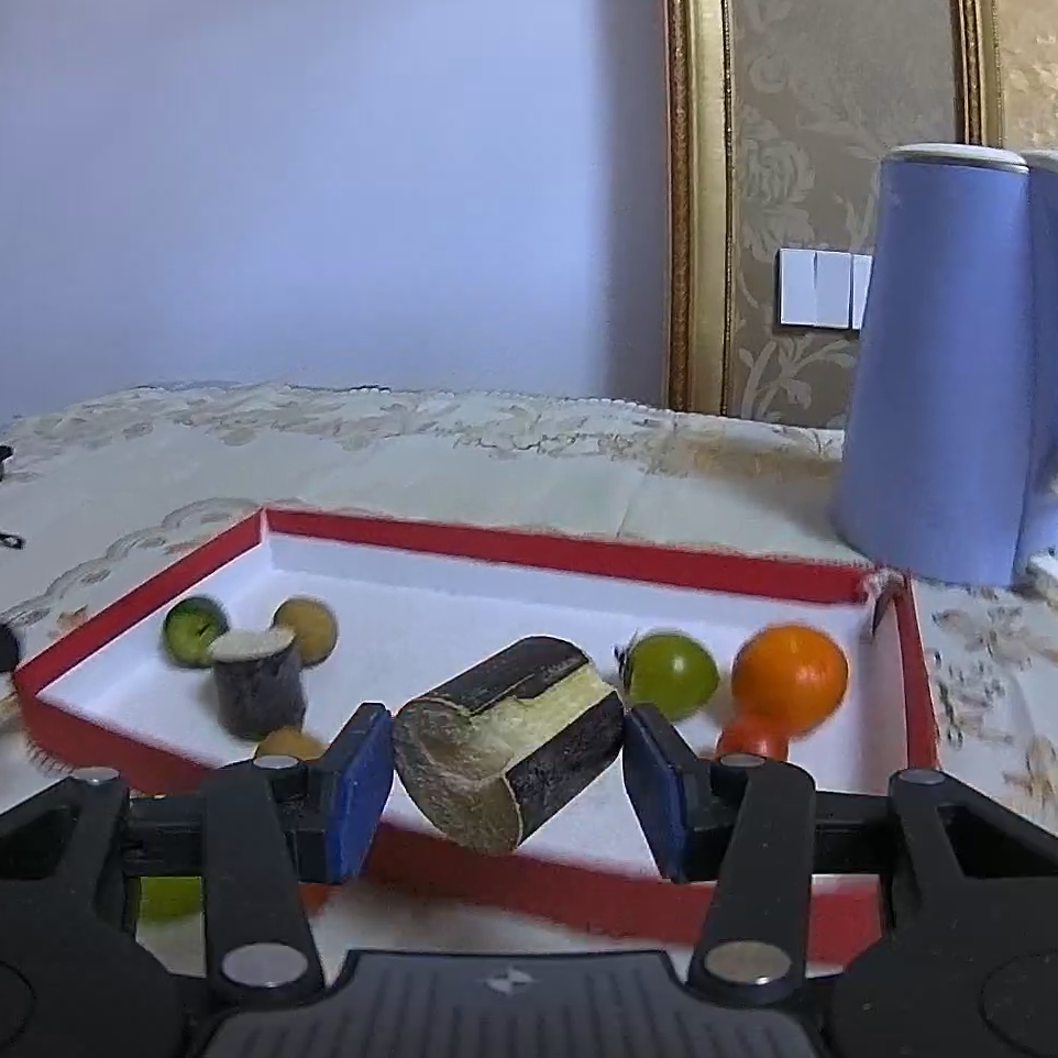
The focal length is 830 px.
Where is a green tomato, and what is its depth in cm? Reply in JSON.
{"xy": [667, 669], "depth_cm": 28.6}
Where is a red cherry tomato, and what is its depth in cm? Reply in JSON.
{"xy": [751, 734], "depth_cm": 26.6}
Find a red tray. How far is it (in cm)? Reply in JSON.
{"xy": [428, 599], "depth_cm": 39.2}
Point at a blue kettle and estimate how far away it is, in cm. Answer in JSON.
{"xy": [971, 431], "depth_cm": 36.9}
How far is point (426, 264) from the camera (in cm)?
103.7
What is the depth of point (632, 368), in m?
1.05
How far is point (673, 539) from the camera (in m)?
0.46
